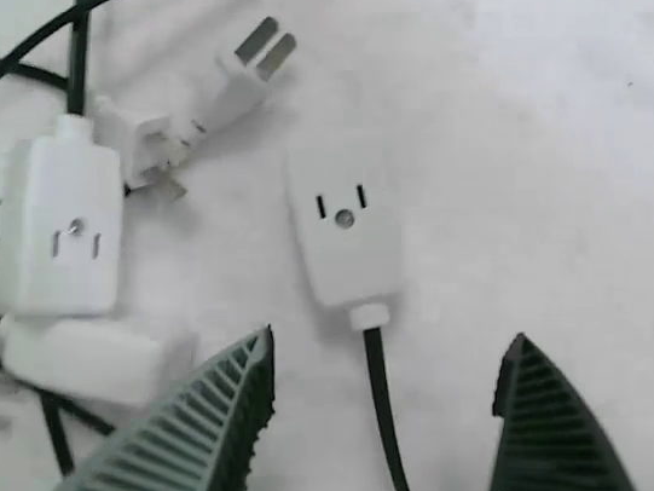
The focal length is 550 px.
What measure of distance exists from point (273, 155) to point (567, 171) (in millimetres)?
84

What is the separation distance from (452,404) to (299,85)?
0.10 metres

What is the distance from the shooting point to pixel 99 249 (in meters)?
0.16

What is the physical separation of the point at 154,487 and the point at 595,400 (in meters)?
0.13

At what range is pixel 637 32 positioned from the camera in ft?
0.52

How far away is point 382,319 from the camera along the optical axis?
16.5cm

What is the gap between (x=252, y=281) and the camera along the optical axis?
168 millimetres

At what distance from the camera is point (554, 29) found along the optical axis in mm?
158

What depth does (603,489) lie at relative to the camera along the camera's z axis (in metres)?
0.09

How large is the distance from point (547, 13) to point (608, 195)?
0.176 feet

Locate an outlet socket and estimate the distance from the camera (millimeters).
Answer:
[342,226], 163 millimeters

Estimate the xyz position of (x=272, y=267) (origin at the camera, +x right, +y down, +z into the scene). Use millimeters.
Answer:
(-17, 7, 167)

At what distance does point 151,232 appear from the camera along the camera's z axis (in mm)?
170

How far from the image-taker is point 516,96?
0.16m

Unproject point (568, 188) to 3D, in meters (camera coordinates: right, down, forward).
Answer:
(0.068, -0.016, 0.161)

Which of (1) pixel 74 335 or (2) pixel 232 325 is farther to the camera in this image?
(2) pixel 232 325
